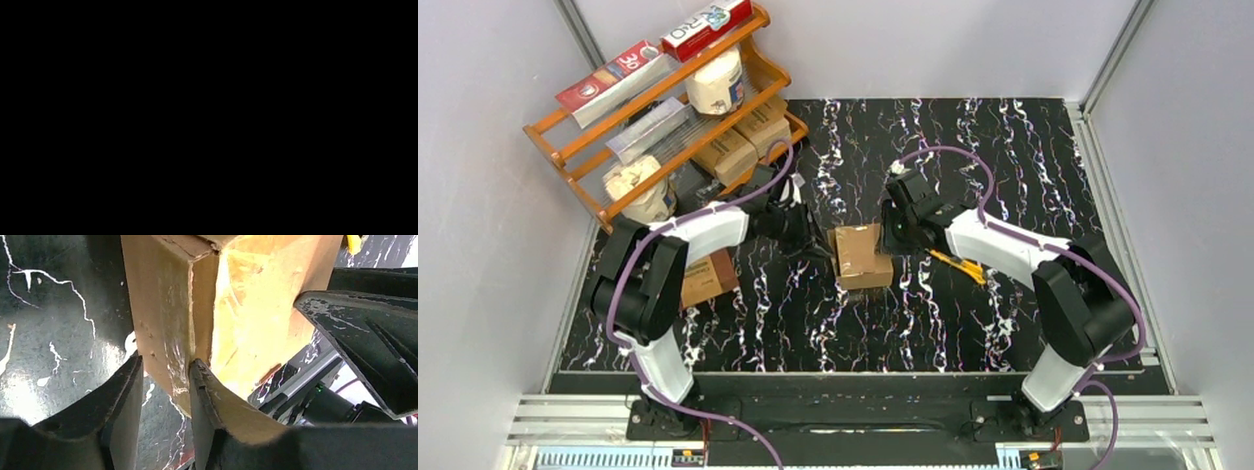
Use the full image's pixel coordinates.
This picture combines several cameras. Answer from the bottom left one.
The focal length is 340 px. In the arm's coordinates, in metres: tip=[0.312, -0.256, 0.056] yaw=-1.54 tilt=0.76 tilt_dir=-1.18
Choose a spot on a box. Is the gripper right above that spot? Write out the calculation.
Box: pixel (237, 257)
Spot straight below the gripper: (106, 317)
Gap right in the image ≈ 0.021 m
Gap up in the image ≈ 0.050 m
Image right, in the arm's axes = (cos(yaw), sin(yaw)) = (cos(-1.54), sin(-1.54)) = (0.031, -1.000)
Image up, in the arm's axes = (-sin(yaw), cos(yaw)) = (1.000, 0.031)
Move = gap right · image right + gap up · image up = 0.021 · (0.031, -1.000) + 0.050 · (1.000, 0.031) = (0.051, -0.019) m
Goal = tip + move = (0.312, -0.256) + (0.051, -0.019) = (0.363, -0.275) m
Distance to move = √(0.051² + (-0.019)²) = 0.054 m
Lined up (within 0.02 m)? 0.054 ≥ 0.02, so no
